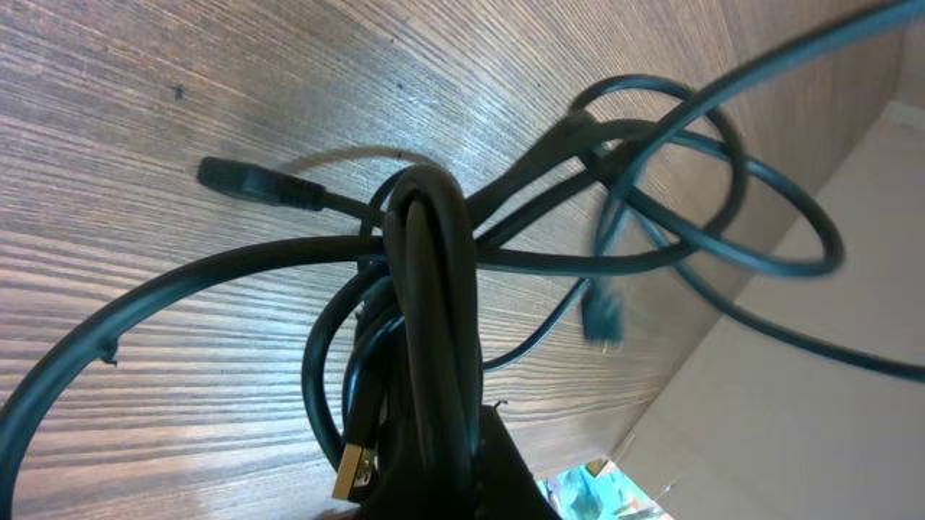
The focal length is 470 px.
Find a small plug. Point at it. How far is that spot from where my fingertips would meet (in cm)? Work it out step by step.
Where the fingertips would meet: pixel (458, 427), depth ≈ 9.5 cm
Small plug: pixel (239, 179), depth ≈ 19.1 cm
Ahead = object depth − fingertip depth = 19.1 − 9.5 = 9.6 cm
Right of the fingertips ≈ -9.1 cm
Down from the fingertips ≈ -6.7 cm
Straight-line distance = √(ahead² + right² + down²) = √(9.6² + (-9.1)² + (-6.7)²) = 14.8 cm
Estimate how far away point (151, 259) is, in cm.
18.8
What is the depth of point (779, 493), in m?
0.745
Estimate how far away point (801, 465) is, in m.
0.736
